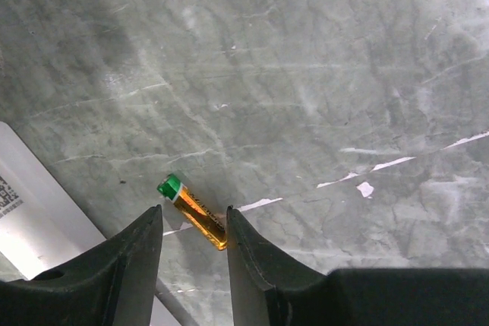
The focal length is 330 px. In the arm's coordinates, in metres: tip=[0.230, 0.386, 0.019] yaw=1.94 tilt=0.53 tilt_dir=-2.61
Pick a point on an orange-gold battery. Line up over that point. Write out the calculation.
Orange-gold battery: pixel (171, 188)
Where the gripper would land: (194, 211)
Offset right in the image: about -0.010 m
Offset up in the image: about 0.013 m
Image right, in the arm's axes = (cos(yaw), sin(yaw)) = (cos(1.94), sin(1.94)) = (-0.361, 0.933)
Image up, in the arm's axes = (-sin(yaw), cos(yaw)) = (-0.933, -0.361)
Move = offset right * image right + offset up * image up = -0.010 * (-0.361, 0.933) + 0.013 * (-0.933, -0.361) = (-0.009, -0.014) m
Target = tip + move = (0.230, 0.386) + (-0.009, -0.014) = (0.221, 0.372) m
Length of the move = sqrt((-0.009)^2 + (-0.014)^2) = 0.017 m
Lined up to begin with (within 0.02 m)? 0.017 < 0.02, so yes
